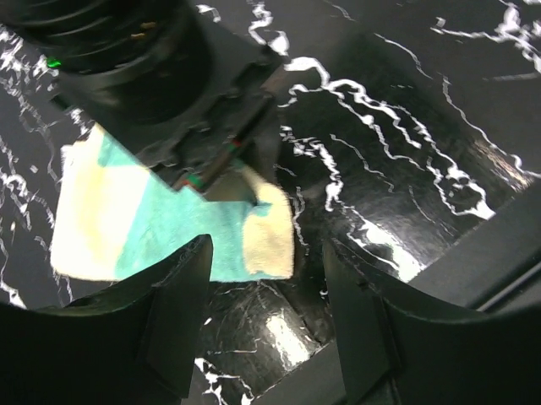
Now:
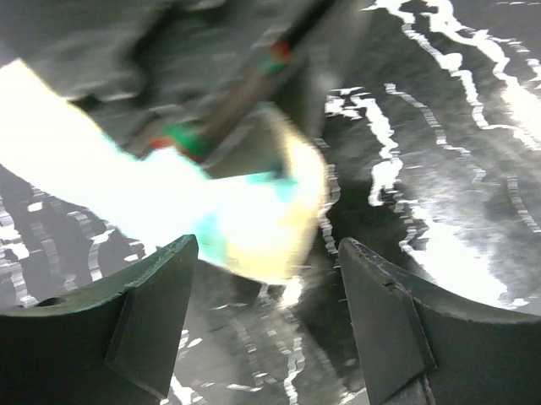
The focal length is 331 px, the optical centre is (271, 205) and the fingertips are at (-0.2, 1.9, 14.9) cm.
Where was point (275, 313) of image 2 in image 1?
[265, 292]
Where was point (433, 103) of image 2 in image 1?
[358, 145]
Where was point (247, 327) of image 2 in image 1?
[245, 305]
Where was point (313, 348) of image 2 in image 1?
[292, 315]
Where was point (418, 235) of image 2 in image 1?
[358, 228]
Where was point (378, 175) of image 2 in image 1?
[329, 191]
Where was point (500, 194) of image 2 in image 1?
[404, 198]
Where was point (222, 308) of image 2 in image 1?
[228, 292]
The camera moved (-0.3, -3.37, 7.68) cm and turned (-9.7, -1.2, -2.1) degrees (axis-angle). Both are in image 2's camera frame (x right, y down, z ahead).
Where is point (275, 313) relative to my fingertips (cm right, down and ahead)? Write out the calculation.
Same point in image 1: (265, 292)
Lens distortion: small
Without the rotation = (265, 292) rotated by (9.7, 1.2, 2.1) degrees = (270, 234)
Shift in y = 234 - 313 = -79 px
Pixels from centre = 234 - 205 = 29 px
Depth = (focal length × move down - pixels from centre × move ahead) / shift = (331 × (-3.37) - 29 × 7.68) / (-79) = (-1115.47 - 222.72) / (-79) = -1338.19 / (-79) = 16.9 cm
Right of the camera = (x - centre x) × depth / focal length = (275 - 271) × 16.9 / 331 = 0.2 cm
Down from the camera = (y - centre y) × depth / focal length = (313 - 205) × 16.9 / 331 = 5.5 cm
Offset = (right, down, depth) - fingertips = (0.2, 5.5, 16.9) - (-0.2, 1.9, 14.9) = (0.4, 3.6, 2.0) cm
Between the fingers? no
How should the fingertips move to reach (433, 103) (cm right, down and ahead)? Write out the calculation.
Same point in image 1: (358, 145)
Lens distortion: small
Without the rotation = (358, 145) rotated by (9.7, 1.2, 2.1) degrees = (373, 88)
Shift in x = 373 - 433 = -60 px
Pixels from centre = 373 - 271 = 102 px
Depth = (focal length × move right - pixels from centre × move ahead) / shift = (331 × (-0.3) - 102 × 7.68) / (-60) = (-99.3 - 783.36) / (-60) = -882.66 / (-60) = 14.7 cm
Right of the camera = (x - centre x) × depth / focal length = (433 - 271) × 14.7 / 331 = 7.2 cm
Down from the camera = (y - centre y) × depth / focal length = (103 - 205) × 14.7 / 331 = -4.5 cm
Offset = (right, down, depth) - fingertips = (7.2, -4.5, 14.7) - (-0.2, 1.9, 14.9) = (7.4, -6.4, -0.2) cm
Between the fingers? no
